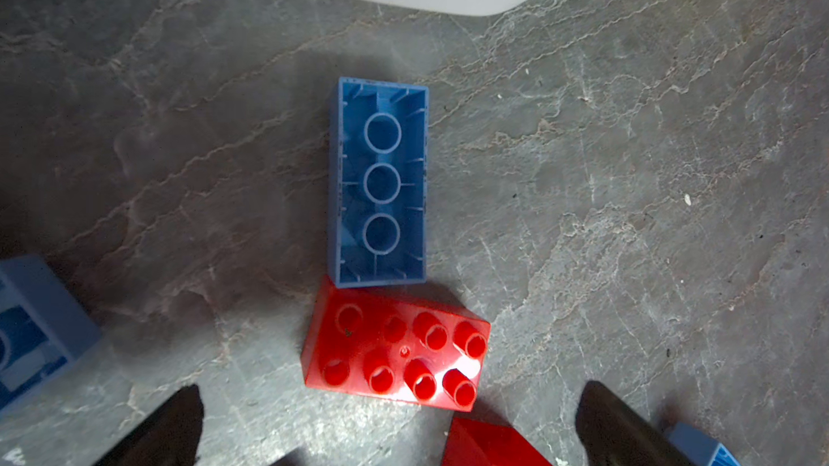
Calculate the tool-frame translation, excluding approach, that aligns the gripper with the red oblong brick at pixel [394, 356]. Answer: right: 0.3cm, then down: 2.1cm
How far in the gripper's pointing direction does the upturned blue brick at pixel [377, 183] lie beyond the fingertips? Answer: 5.8cm
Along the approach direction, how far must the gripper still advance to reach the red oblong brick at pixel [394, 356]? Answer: 3.3cm
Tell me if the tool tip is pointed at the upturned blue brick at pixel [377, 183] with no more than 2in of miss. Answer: yes
